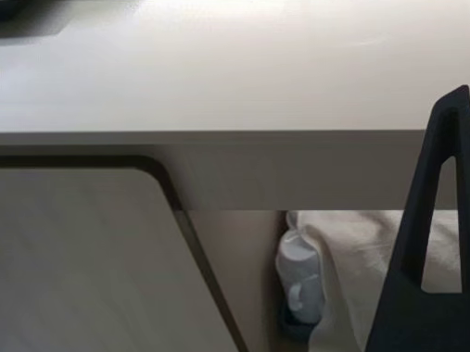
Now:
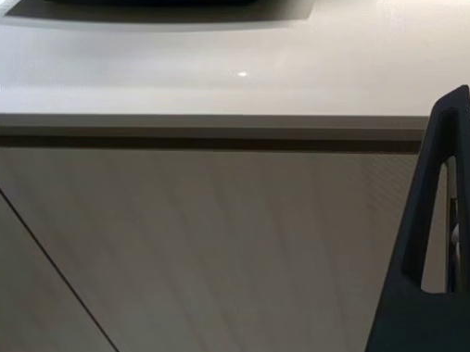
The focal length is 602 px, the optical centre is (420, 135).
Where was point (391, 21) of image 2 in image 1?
[137, 35]
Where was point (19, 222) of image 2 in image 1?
out of view
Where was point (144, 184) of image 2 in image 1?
out of view
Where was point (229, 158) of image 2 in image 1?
out of view
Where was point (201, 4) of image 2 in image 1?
out of view
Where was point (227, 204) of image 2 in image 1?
out of view
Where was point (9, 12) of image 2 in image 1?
out of view
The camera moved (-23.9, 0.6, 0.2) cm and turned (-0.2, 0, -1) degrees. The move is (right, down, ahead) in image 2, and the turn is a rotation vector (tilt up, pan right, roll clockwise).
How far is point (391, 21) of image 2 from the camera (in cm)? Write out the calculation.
Same point in image 1: (137, 35)
Lens distortion: small
Corrected for the turn = (137, 35) rotated by (0.2, 0, 1) degrees = (139, 28)
Disparity in x = 139 - 391 = -252 px
Pixels from centre = 139 - 420 = -281 px
Depth = (focal length × move right - pixels from centre × move ahead) / disparity = (602 × (-23.9) - (-281) × 0.2) / (-252) = (-14387.8 - (-56.2)) / (-252) = -14331.6 / (-252) = 56.9 cm
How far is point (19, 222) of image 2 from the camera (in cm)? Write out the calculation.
Same point in image 1: out of view, so can't triangulate
Estimated depth ≈ 56.8 cm
